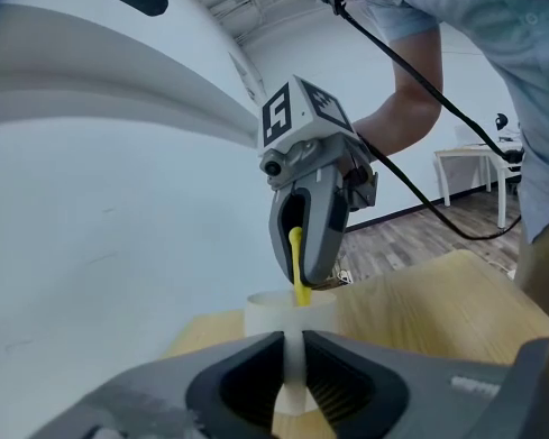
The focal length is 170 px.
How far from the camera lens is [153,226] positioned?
1.284 feet

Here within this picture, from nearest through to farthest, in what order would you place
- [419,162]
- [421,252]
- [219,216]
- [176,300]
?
[176,300], [219,216], [421,252], [419,162]

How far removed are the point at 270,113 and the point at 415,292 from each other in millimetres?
279

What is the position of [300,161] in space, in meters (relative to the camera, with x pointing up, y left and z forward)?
(0.055, -0.023, 0.155)

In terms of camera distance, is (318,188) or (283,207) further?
(283,207)

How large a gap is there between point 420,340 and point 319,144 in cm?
21.8

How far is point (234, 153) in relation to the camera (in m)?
1.000

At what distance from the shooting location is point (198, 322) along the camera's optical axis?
345mm

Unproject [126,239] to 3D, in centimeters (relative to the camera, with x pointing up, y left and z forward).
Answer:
(-3.4, 33.1, 31.4)

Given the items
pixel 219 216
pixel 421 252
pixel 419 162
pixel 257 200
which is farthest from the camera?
pixel 419 162

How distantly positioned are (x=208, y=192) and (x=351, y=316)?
25.00 inches

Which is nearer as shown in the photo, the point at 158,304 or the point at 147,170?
the point at 158,304

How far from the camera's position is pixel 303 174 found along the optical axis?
0.530ft

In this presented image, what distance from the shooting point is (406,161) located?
2.205 m

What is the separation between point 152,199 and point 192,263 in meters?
0.212

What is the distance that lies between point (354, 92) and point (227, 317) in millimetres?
2908

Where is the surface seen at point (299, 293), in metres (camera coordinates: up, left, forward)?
(-0.059, -0.019, 0.125)

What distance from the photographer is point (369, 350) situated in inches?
2.32

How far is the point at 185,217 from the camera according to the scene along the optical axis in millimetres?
506

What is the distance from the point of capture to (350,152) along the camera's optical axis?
14.2 centimetres

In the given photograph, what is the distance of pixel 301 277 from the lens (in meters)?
0.127

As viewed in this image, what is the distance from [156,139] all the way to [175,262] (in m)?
0.397

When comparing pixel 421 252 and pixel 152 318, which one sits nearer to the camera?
pixel 152 318
